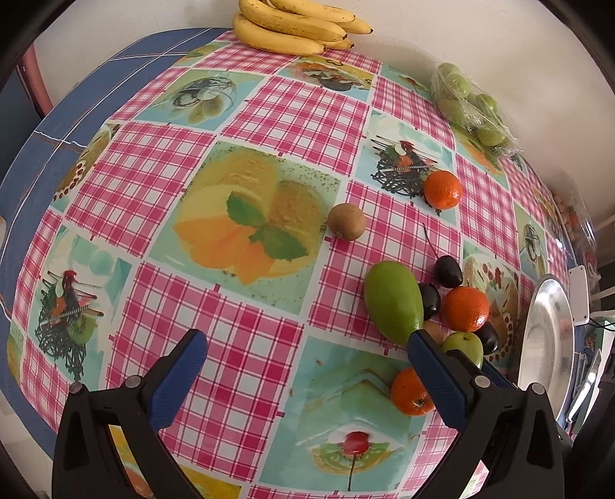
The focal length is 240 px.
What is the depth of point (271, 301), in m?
0.150
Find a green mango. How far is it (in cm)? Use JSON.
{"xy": [391, 293], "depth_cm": 13.3}
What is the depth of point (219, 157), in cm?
17.4
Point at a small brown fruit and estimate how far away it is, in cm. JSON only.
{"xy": [346, 220], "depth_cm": 15.2}
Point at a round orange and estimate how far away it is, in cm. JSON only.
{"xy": [442, 191], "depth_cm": 17.4}
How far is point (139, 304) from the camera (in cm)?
13.1
